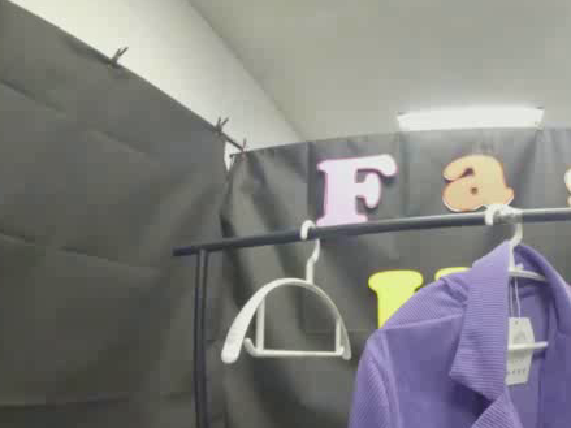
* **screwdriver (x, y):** Screwdriver not found.
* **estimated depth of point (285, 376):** 113 centimeters.
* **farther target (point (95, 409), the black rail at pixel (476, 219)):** Point (95, 409).
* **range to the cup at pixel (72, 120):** Can't see any cup.
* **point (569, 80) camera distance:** 216 centimeters.
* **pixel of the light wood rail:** Light wood rail not found.
